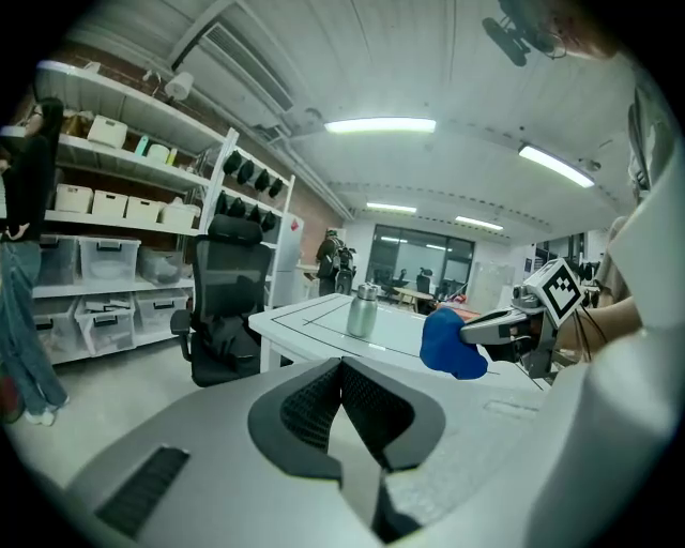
Query: what is distance between the spot at pixel (289, 346) and the spot at pixel (200, 353)
Report lengths in m. Leave out the unit.
Result: 0.644
Query: what is distance between the spot at pixel (400, 335) and the spot at pixel (378, 127)
Report lengths in m. Leave out the unit.
Result: 2.067
Query: what is distance between the spot at pixel (458, 360) and the spot at pixel (245, 174)
Report lengths in m. Leave out the unit.
Result: 1.889
Query: What's the depth of the spot at pixel (378, 127) in this frame, in m? Leave out the unit.
Result: 1.401
Query: Work out which of the spot at pixel (289, 346) and the spot at pixel (245, 174) is closer to the camera.
Result: spot at pixel (289, 346)
